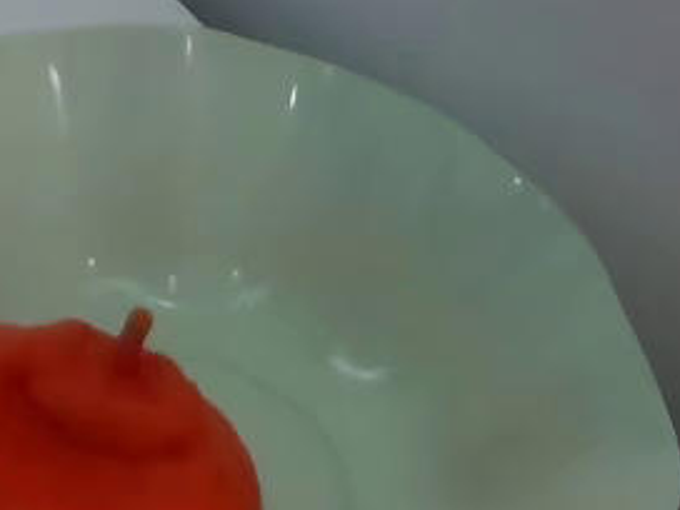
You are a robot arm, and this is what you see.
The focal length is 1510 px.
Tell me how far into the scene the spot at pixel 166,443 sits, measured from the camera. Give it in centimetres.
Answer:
29.5
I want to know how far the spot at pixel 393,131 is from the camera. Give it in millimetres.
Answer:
388
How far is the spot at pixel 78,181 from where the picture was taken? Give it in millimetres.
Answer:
385
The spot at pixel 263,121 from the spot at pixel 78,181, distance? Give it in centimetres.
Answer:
4.9
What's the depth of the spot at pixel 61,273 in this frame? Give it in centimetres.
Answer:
38.7
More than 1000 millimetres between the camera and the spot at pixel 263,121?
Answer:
no
